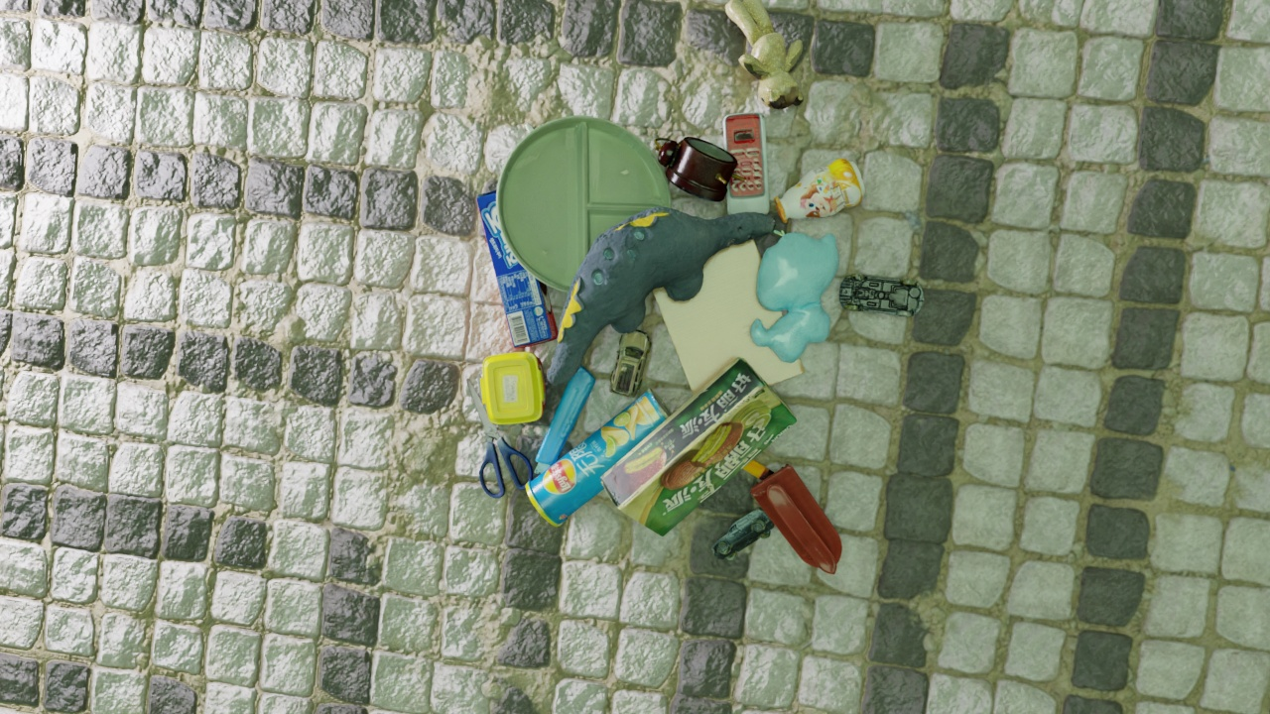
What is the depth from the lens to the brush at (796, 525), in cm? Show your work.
Edge pixels: (763, 472), (836, 569)
True size across the line of sight ≈ 15.5 cm
Size in the image = √((836 − 763)² + (569 − 472)²) = 121 px
Focal length ≈ 910 px
Distance = focal length × true size / size in the image = 910 × 15.5 / 121 = 116.6 cm
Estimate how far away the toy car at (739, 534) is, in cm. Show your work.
Edge pixels: (713, 553), (769, 519)
True size across the line of sight ≈ 8.7 cm
Size in the image = √((769 − 713)² + (553 − 519)²) = 66 px
Distance = focal length × true size / size in the image = 910 × 8.7 / 66 = 120.0 cm
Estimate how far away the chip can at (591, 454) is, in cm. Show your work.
Edge pixels: (535, 511), (663, 408)
True size across the line of sight ≈ 21.4 cm
Size in the image = √((663 − 535)² + (511 − 408)²) = 164 px
Distance = focal length × true size / size in the image = 910 × 21.4 / 164 = 118.7 cm
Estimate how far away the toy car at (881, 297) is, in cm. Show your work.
Edge pixels: (838, 290), (924, 300)
True size across the line of sight ≈ 11.1 cm
Size in the image = √((924 − 838)² + (300 − 290)²) = 87 px
Distance = focal length × true size / size in the image = 910 × 11.1 / 87 = 116.1 cm
